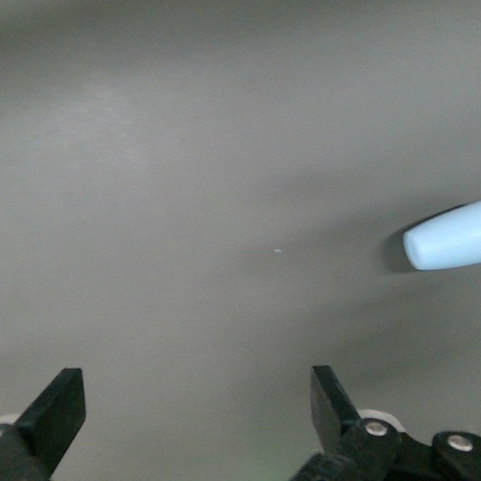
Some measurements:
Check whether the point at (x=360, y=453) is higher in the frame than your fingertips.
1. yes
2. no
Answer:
2.
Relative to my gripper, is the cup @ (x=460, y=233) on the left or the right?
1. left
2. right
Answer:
2.
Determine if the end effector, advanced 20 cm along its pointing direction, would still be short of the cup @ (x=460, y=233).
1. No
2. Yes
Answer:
2.
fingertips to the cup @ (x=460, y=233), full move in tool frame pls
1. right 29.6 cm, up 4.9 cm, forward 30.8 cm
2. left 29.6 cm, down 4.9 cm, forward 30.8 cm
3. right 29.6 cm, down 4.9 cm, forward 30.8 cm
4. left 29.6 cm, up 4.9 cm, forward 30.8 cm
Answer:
1.
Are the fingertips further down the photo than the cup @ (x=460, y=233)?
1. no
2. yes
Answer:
2.
